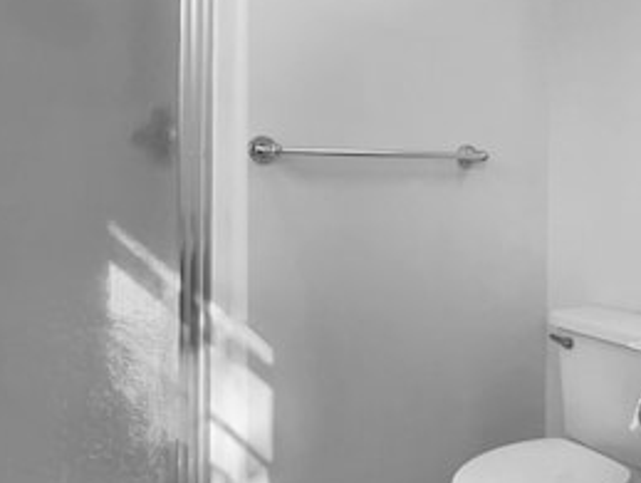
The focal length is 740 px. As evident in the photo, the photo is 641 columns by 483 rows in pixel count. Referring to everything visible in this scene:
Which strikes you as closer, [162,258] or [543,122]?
[162,258]

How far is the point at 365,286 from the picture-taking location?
2025mm

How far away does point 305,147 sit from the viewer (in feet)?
6.35

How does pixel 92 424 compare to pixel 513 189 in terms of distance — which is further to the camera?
pixel 513 189

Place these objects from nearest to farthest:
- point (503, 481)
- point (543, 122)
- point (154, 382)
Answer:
point (503, 481) → point (154, 382) → point (543, 122)

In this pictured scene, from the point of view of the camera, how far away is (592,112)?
2143 millimetres

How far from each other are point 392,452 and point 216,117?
1009mm

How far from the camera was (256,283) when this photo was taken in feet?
6.19

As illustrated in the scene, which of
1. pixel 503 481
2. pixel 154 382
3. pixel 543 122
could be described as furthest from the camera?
pixel 543 122

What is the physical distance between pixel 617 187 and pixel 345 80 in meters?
0.82

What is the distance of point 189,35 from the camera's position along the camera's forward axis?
1960 mm

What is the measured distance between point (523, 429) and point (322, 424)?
0.72m

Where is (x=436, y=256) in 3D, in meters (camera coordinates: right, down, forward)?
(0.34, 0.05, 2.13)

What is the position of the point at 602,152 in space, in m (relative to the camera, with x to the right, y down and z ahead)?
(0.83, -0.26, 2.10)

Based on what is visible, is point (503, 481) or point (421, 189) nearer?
point (503, 481)

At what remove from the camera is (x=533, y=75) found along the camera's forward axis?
228 centimetres

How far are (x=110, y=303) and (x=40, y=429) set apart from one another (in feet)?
1.06

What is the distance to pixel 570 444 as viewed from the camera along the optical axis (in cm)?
182

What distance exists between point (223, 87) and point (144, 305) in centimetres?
57

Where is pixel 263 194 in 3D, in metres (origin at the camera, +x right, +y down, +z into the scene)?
(-0.12, -0.11, 1.89)

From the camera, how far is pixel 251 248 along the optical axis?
188 centimetres

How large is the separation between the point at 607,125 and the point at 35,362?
1612 mm

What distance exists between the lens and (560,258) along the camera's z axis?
2267 mm
